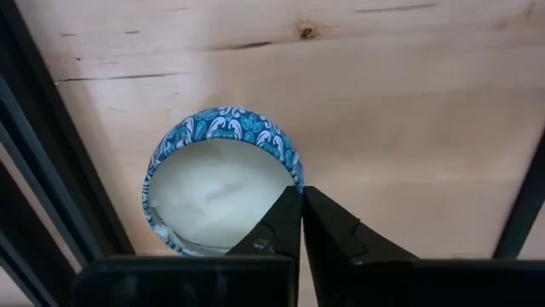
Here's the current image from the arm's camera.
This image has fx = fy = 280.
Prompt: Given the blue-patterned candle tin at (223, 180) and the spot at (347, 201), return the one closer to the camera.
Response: The blue-patterned candle tin at (223, 180).

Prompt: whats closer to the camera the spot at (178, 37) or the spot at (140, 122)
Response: The spot at (178, 37).

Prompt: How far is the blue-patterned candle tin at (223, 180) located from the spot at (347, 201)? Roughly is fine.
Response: 0.07 m.

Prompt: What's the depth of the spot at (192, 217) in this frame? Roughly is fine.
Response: 0.11 m.

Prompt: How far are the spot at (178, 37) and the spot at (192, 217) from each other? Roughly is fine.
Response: 0.07 m.

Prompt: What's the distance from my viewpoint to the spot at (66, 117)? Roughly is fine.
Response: 0.13 m.

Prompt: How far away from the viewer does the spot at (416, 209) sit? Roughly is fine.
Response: 0.14 m.

